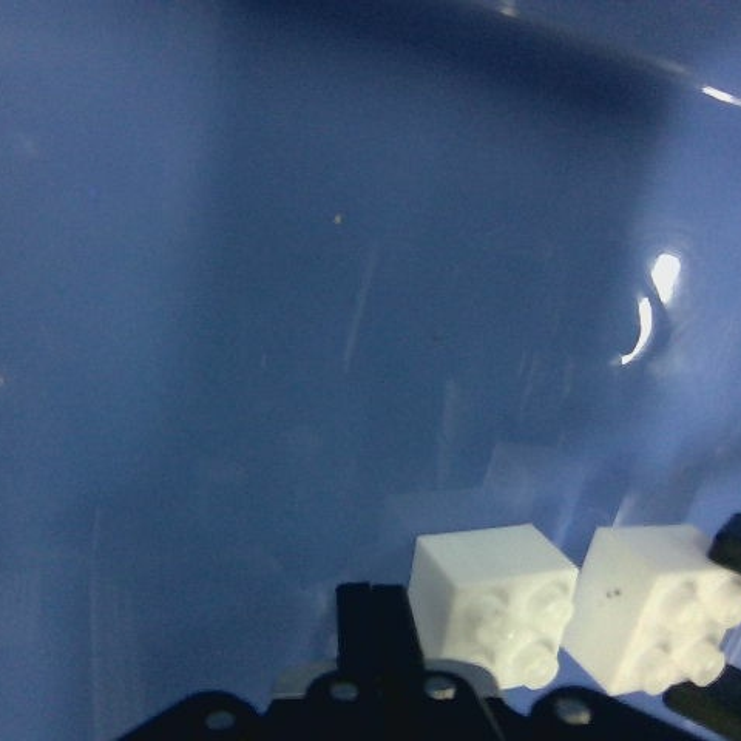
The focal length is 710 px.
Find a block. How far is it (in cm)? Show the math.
Location: (655, 605)
Edge pixels: (657, 527), (657, 693)
Size in the image = 693 − 527 = 166 px
Real size ≈ 4.0 cm
Depth = focal length × real size / size in the image = 710 × 4.0 / 166 = 17.1 cm
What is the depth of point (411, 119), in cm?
12.9
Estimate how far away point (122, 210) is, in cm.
11.9
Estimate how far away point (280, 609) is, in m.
0.16
